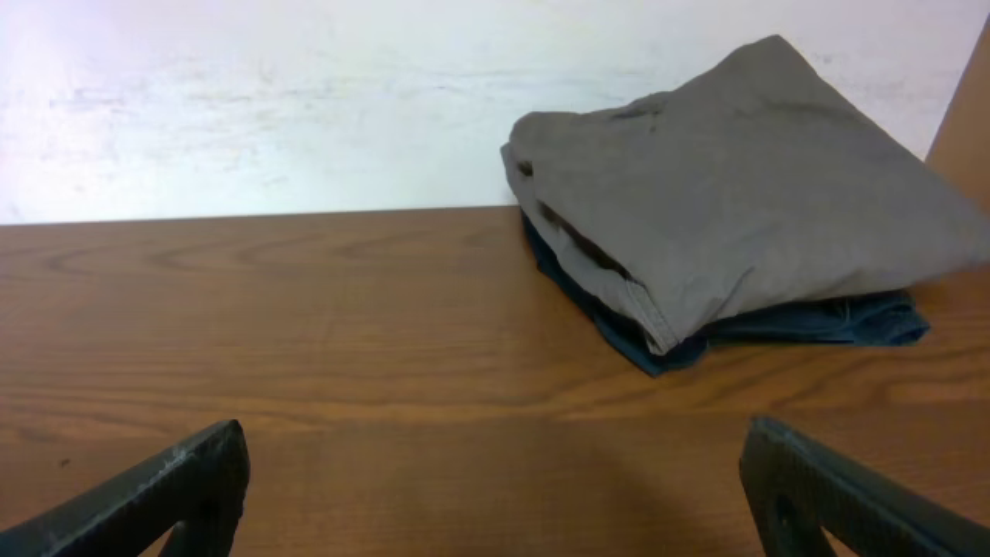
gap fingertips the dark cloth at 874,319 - 40.2 centimeters.
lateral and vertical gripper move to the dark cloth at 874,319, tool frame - Right 28.7 centimeters, down 11.4 centimeters.
